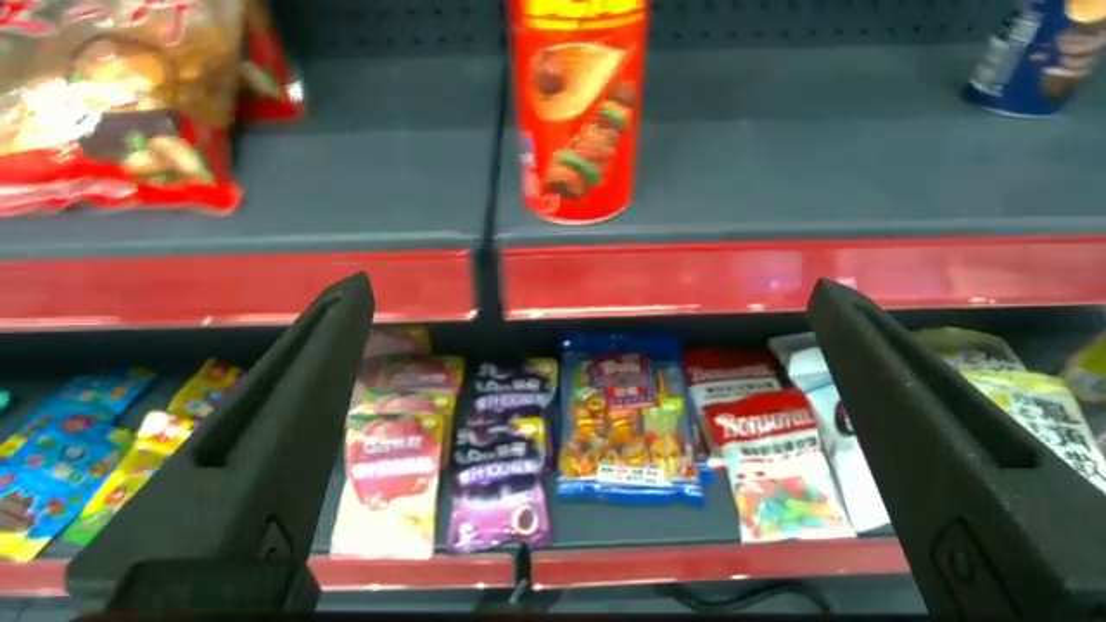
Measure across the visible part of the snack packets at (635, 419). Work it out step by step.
True size: about 16.2 cm
Endpoints: (563, 417), (696, 422)
Size in the image = sqrt((696 - 563)^2 + (422 - 417)^2) = 133 px
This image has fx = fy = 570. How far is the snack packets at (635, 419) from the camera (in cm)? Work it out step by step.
Depth = focal length * true size / size in the image = 570 * 16.2 / 133 = 69.4 cm
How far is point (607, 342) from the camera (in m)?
0.772
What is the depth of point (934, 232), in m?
0.316
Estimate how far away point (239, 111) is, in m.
0.442
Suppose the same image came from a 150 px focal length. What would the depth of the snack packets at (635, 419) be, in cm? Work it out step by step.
Depth = focal length * true size / size in the image = 150 * 16.2 / 133 = 18.3 cm
